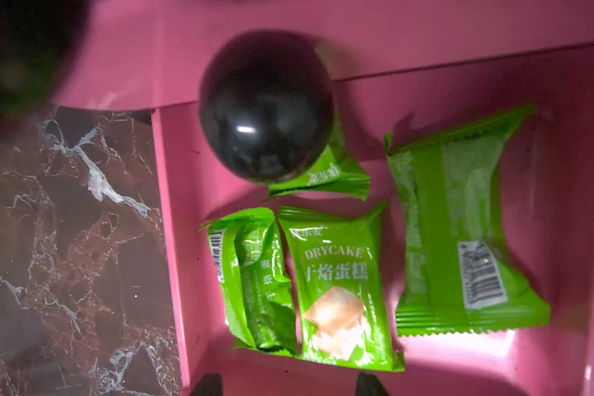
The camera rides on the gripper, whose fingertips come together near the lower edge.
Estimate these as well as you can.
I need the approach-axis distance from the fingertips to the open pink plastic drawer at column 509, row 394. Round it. Along where the gripper points, the separation between its tips and the open pink plastic drawer at column 509, row 394 is 2 centimeters.
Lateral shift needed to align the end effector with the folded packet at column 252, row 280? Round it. The side offset from the fingertips to the folded packet at column 252, row 280 works out to 2 centimeters left.
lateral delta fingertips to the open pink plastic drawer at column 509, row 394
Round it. Measured sideways from the fingers, the position of the open pink plastic drawer at column 509, row 394 is 10 centimeters right.
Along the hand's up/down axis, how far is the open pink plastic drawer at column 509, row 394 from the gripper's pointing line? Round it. To bring the jaws onto the open pink plastic drawer at column 509, row 394 vertically in the wrist view, the gripper should travel 3 centimeters down.
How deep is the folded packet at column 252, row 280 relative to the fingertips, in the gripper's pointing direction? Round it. The forward offset of the folded packet at column 252, row 280 from the gripper's fingertips along the gripper's axis is 6 centimeters.
